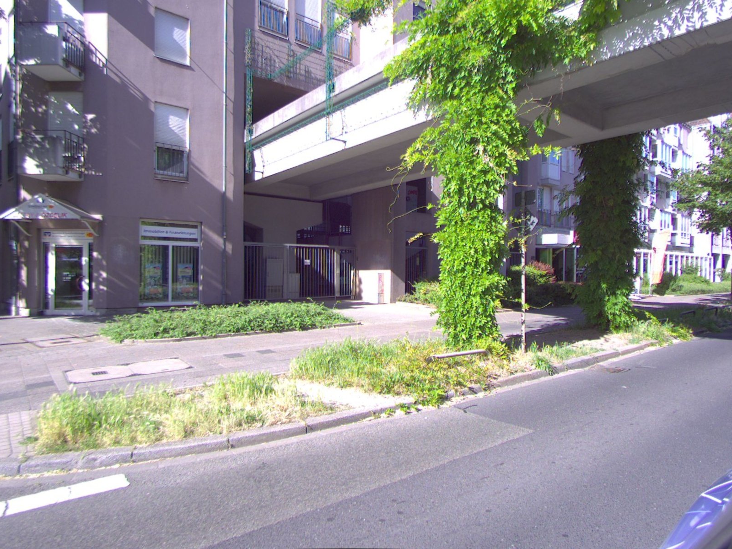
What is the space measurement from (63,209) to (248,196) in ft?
23.0

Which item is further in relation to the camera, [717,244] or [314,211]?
[717,244]

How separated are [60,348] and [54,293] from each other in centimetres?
674

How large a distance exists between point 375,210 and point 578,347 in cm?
1083

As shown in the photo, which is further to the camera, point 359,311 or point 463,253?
point 359,311

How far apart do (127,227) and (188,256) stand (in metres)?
2.17

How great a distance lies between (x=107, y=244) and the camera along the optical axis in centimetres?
1295

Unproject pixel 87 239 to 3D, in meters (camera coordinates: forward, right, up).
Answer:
(13.11, -8.21, 1.00)

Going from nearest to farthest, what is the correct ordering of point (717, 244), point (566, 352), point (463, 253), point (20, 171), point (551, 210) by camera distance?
point (463, 253), point (566, 352), point (20, 171), point (551, 210), point (717, 244)

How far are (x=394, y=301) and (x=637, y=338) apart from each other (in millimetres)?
8713

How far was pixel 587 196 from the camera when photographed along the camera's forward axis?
11.7 m

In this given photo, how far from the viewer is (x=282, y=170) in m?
14.7

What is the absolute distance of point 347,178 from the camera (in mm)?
17644

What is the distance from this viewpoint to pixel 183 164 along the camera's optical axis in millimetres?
14367

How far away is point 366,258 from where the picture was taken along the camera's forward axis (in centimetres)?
1863

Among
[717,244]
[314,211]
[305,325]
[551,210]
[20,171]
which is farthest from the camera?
[717,244]

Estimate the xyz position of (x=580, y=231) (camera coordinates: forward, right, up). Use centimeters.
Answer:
(1192, 554, 106)

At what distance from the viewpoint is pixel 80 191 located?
12907 millimetres

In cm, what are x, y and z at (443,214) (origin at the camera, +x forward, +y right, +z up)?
(785, 133, 100)

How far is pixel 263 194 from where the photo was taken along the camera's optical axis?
19.0 m

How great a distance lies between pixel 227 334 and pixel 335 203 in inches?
629

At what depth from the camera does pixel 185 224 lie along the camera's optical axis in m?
14.9

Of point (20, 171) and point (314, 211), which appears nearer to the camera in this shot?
point (20, 171)
